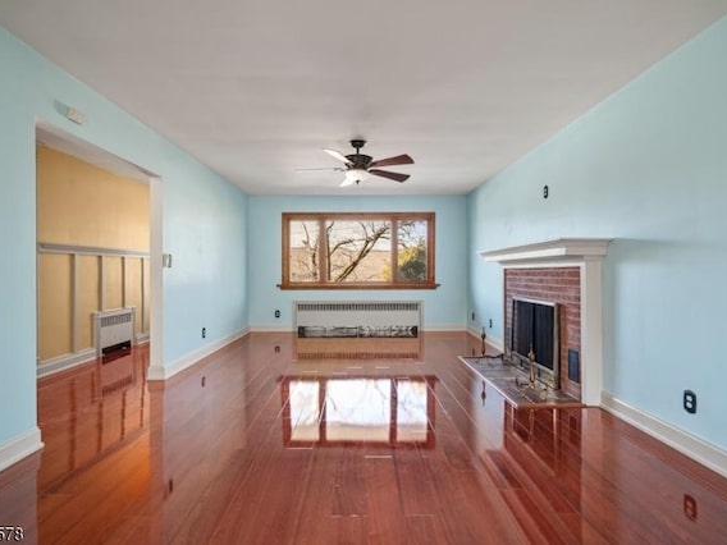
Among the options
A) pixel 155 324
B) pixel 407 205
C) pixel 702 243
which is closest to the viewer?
pixel 702 243

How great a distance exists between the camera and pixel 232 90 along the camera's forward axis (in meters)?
3.43

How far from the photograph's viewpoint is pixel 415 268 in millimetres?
8305

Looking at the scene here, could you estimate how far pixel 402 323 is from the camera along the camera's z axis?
8117mm

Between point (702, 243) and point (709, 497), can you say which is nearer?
point (709, 497)

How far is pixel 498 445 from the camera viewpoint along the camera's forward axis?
9.55 ft

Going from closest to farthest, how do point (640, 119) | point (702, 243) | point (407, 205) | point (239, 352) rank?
1. point (702, 243)
2. point (640, 119)
3. point (239, 352)
4. point (407, 205)

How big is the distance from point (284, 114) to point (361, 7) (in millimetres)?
1716

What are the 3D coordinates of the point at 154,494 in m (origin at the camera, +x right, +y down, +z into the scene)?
(-1.04, 1.10, 2.28)

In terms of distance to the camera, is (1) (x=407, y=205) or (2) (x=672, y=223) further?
(1) (x=407, y=205)

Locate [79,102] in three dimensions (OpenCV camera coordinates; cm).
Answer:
(-204, -122, 331)

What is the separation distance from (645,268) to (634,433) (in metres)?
1.12

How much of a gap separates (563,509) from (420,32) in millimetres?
2582

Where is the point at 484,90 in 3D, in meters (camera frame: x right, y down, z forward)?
(0.91, -1.37, 3.46)

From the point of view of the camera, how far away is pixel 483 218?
7.26 m

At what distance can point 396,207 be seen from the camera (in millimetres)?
8234

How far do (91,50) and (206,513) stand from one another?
2.75 meters

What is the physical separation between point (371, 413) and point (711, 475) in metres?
2.09

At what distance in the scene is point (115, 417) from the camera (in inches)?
139

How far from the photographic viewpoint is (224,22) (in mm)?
2506

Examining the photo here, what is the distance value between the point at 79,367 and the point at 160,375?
4.36 feet

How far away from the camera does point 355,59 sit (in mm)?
2951

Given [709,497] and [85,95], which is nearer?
[709,497]
